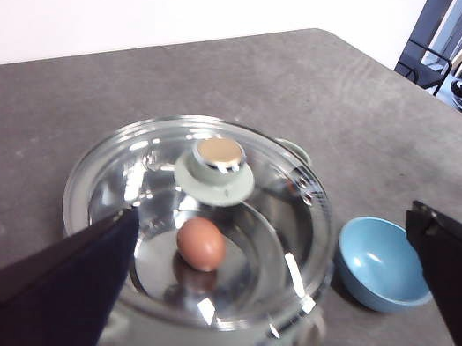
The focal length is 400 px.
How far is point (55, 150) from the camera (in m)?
0.549
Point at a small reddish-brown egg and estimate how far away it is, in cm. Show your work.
Position in the image: (202, 243)
Edge pixels: (180, 229), (222, 260)
Size in pixels = √((222 − 180)² + (260 − 229)²) = 52 px
Actual size ≈ 5.2 cm
Depth = focal length × actual size ÷ size in pixels = 400 × 5.2 ÷ 52 = 40.0 cm
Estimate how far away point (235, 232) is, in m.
0.468
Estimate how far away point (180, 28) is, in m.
0.878
